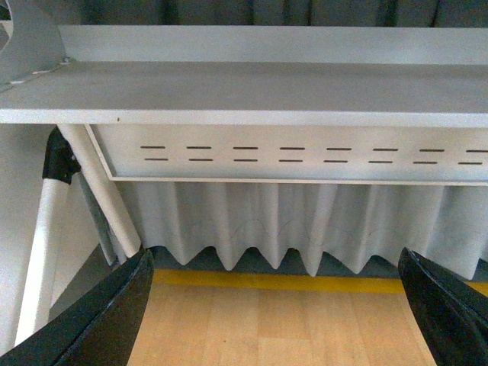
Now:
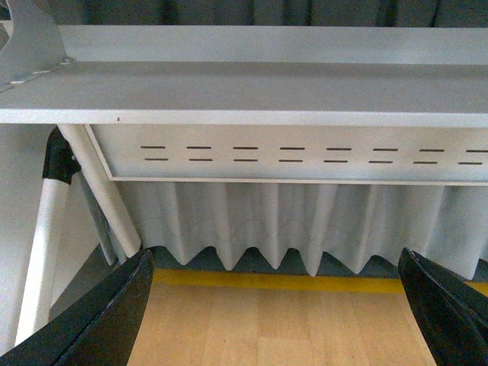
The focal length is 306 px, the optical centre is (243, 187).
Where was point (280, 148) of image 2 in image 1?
[280, 148]
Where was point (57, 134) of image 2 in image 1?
[57, 134]
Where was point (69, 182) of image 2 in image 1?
[69, 182]
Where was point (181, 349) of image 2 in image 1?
[181, 349]
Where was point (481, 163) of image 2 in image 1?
[481, 163]
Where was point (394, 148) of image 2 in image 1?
[394, 148]
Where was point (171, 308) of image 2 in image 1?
[171, 308]
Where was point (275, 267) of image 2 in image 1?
[275, 267]
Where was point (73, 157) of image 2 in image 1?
[73, 157]
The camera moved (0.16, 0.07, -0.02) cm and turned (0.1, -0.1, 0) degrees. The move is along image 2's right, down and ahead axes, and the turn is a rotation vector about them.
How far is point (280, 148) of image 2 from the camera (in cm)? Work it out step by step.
Same point in image 1: (280, 148)
Lens distortion: small
Corrected for the turn = (280, 148) rotated by (-0.1, 0.1, 0) degrees = (281, 149)
Disparity in x = 281 - 280 = 1 px, too small to triangulate
Depth by eye ~ 56.1 cm
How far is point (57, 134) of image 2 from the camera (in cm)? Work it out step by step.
Same point in image 1: (57, 134)
Lens distortion: small
Corrected for the turn = (57, 134) rotated by (-0.1, 0.1, 0) degrees = (58, 135)
Disparity in x = 58 - 57 = 1 px, too small to triangulate
Depth by eye ~ 53.3 cm
